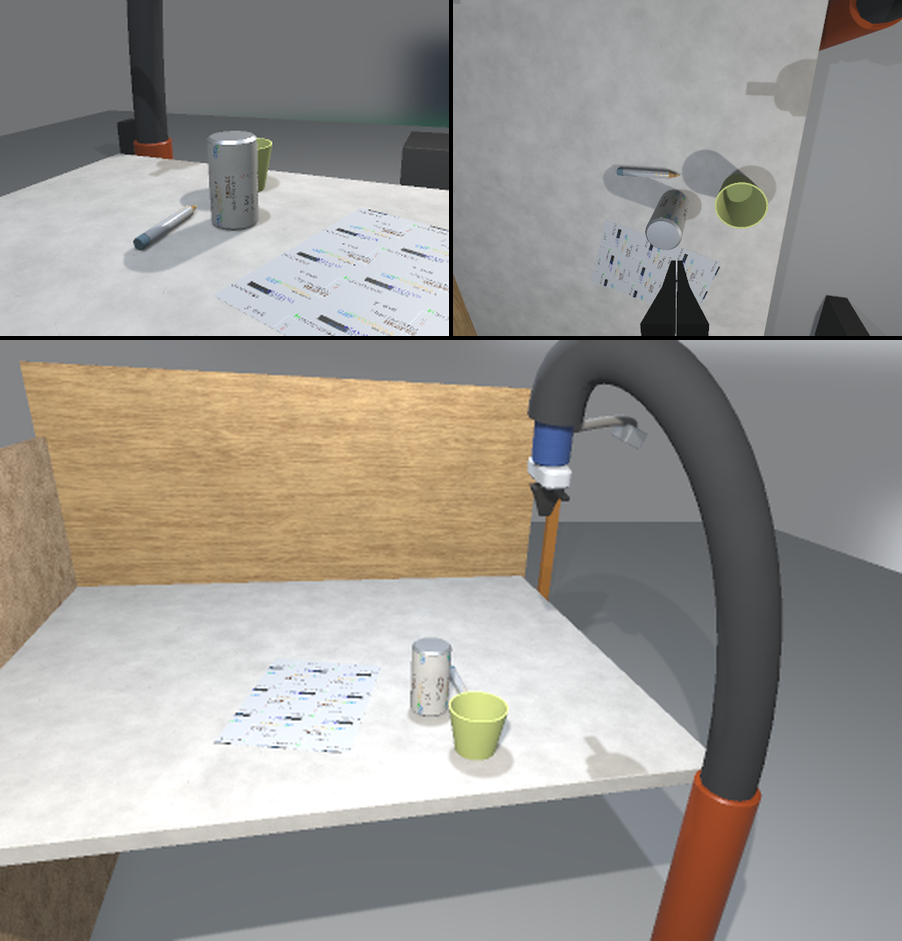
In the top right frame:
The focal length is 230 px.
Euclidean distance the marker at pixel 646,173 to the cup at pixel 741,202	206 millimeters
the cup at pixel 741,202 camera distance	487 millimeters
distance between the can at pixel 668,220 and the spot at 639,109	224 millimeters
